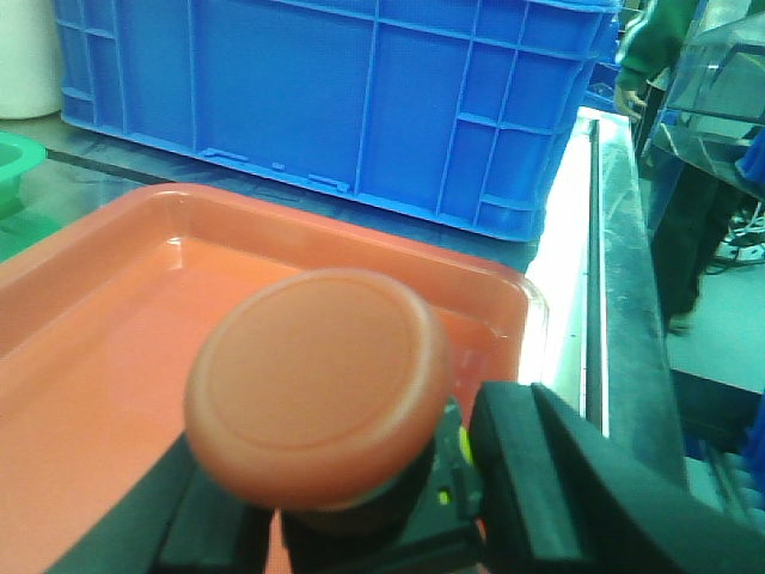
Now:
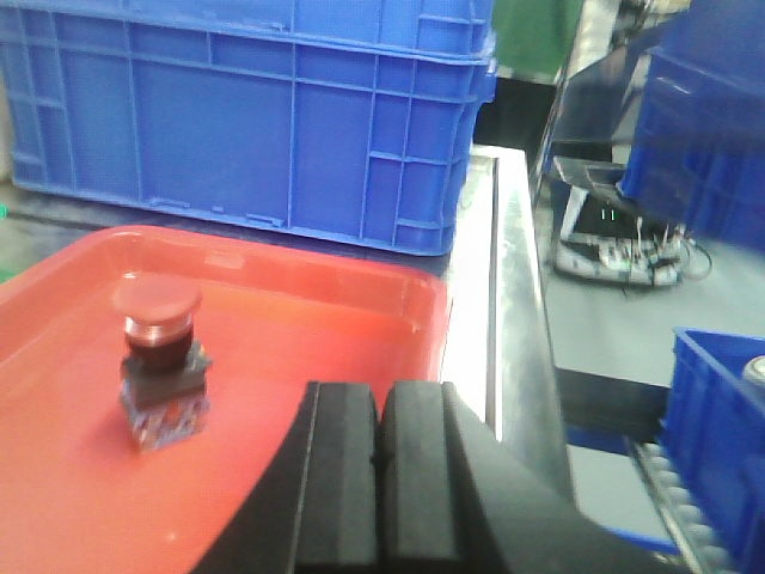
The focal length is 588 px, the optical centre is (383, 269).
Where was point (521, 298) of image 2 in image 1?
[633, 311]
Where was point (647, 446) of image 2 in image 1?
[727, 456]
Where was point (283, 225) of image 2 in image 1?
[349, 191]
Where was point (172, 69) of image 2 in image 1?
[236, 0]
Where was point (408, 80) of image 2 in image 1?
[516, 28]
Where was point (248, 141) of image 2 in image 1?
[316, 91]
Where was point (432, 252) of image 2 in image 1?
[519, 238]
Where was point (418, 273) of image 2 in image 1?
[508, 270]
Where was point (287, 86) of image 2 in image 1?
[367, 28]
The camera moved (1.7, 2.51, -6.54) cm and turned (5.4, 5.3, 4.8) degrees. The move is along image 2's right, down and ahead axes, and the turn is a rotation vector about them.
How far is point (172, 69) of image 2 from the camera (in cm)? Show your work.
Match in image 1: (236, 0)
Lens distortion: small
Corrected for the turn = (236, 0) rotated by (-5.4, -5.3, -4.8) degrees = (164, 73)
Parallax in x = 164 - 172 = -8 px, too small to triangulate
Estimated depth ≈ 48.0 cm
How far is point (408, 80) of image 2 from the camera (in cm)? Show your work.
Match in image 1: (516, 28)
Lens distortion: small
Corrected for the turn = (516, 28) rotated by (-5.4, -5.3, -4.8) degrees = (439, 86)
Parallax in x = 439 - 408 = 31 px
Pixels from centre = 439 - 383 = 56 px
Depth = (focal length × move right - pixels from centre × move ahead) / parallax = (588 × 1.7 - 56 × (-6.54)) / 31 = (999.6 - (-366.24)) / 31 = 1365.84 / 31 = 44.1 cm
